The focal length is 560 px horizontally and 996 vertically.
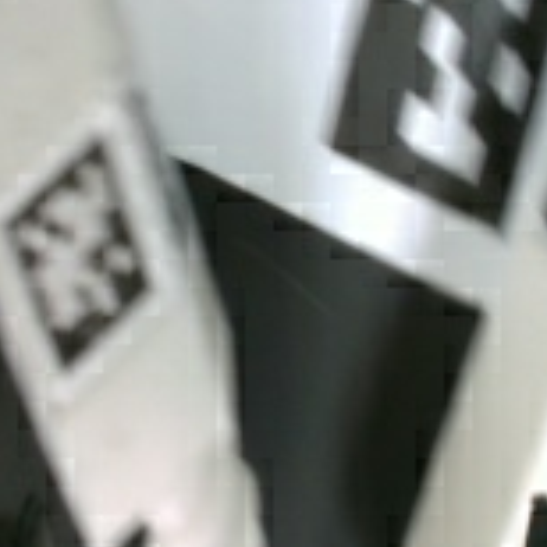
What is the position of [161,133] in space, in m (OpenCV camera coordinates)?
(-0.026, -0.018, 0.127)

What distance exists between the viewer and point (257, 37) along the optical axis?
5.00 inches

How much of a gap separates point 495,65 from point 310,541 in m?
0.082

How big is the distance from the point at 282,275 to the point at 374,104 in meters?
0.032

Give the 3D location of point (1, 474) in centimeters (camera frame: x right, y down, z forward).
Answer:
(-6.7, 2.8, 13.7)

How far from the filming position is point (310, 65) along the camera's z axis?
0.425ft

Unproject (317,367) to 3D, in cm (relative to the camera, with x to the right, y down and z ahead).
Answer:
(1.1, 1.3, 14.2)

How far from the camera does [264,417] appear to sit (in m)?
0.143

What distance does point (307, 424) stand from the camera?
0.474 ft

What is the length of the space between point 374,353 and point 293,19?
2.02 inches

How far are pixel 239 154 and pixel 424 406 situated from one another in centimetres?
6.1

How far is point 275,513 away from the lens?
0.148 m

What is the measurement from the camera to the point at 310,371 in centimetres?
14.2

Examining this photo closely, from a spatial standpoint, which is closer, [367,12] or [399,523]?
[367,12]

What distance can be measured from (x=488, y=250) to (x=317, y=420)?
0.049 m

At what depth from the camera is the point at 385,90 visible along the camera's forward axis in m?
0.133

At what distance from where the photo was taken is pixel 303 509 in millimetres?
149

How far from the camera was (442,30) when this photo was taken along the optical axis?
0.133 metres

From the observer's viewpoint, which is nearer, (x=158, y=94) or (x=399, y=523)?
(x=158, y=94)
